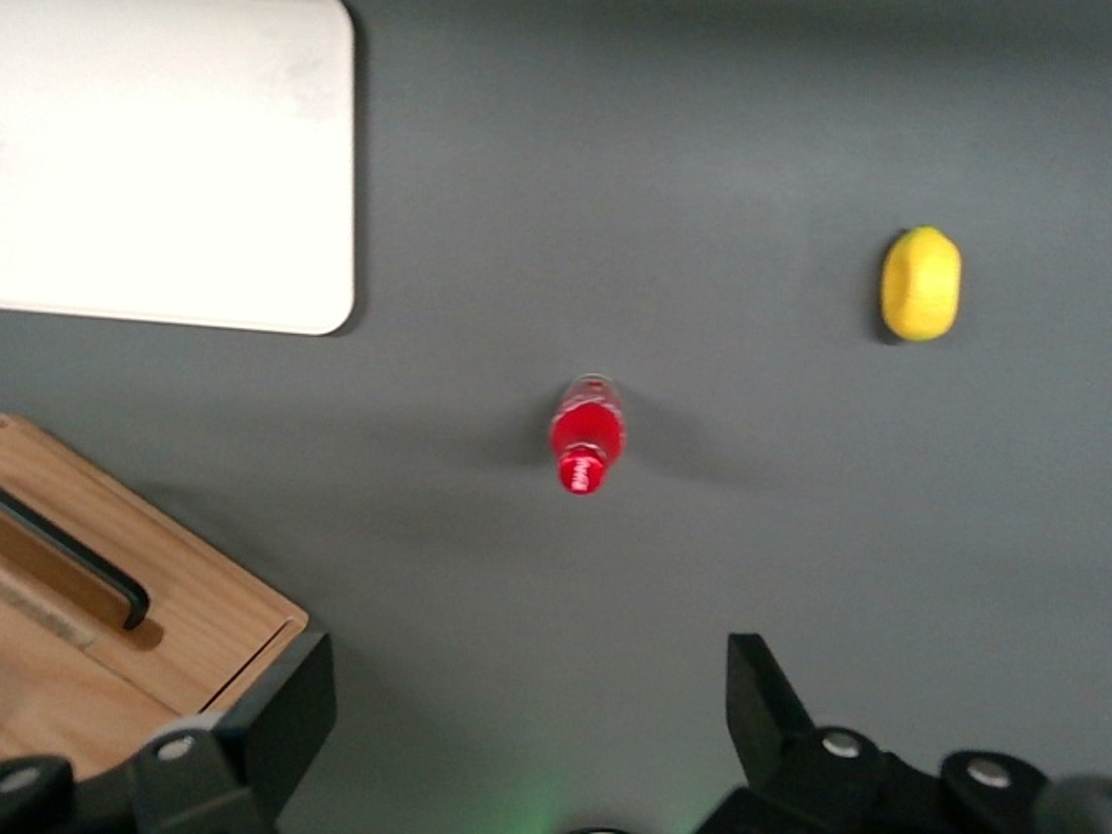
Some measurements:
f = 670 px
Physically, the lemon located at 921,282 is about 85 mm in length.
The lemon located at 921,282 lies at roughly 491 mm from the camera.
